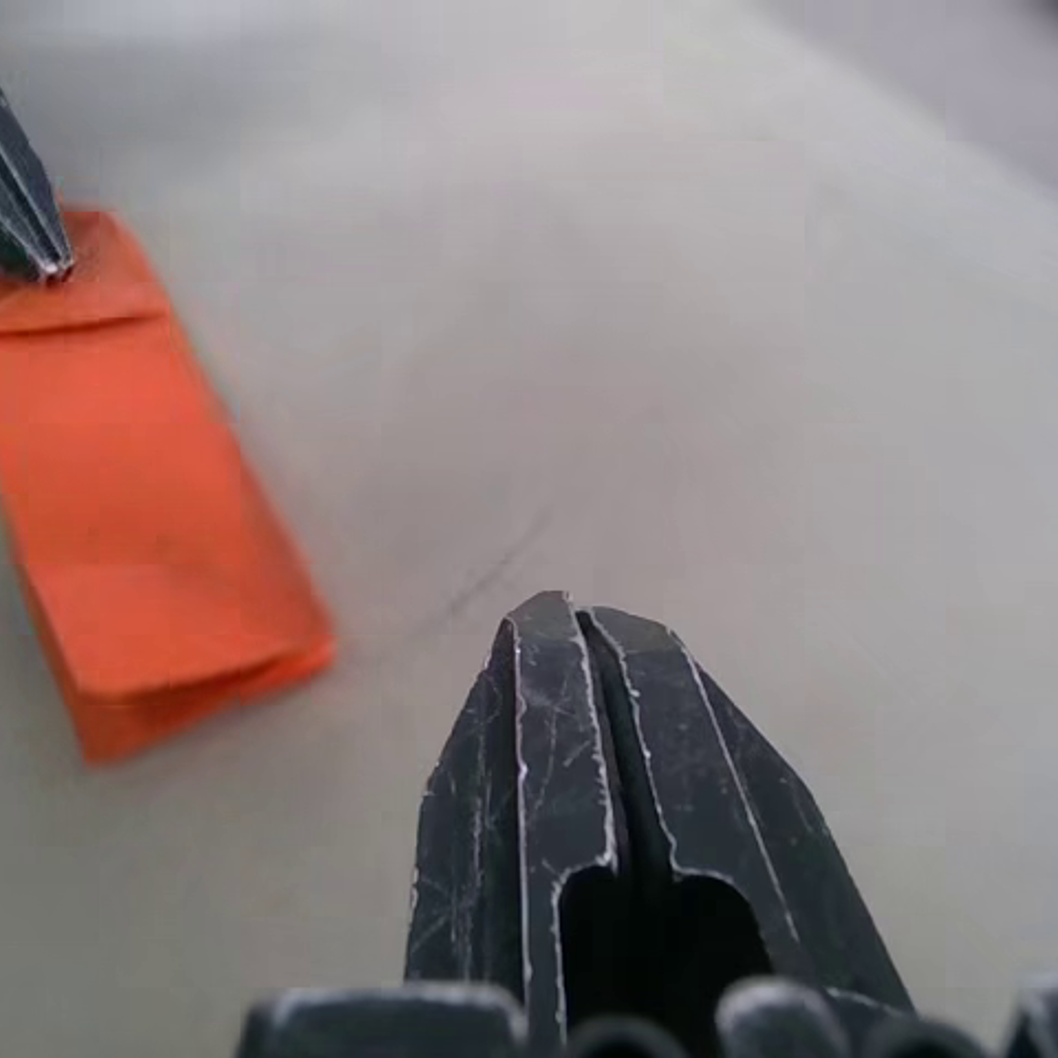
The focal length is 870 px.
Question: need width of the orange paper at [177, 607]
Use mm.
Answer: Close to 36 millimetres.

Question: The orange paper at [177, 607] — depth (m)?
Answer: About 0.124 metres.

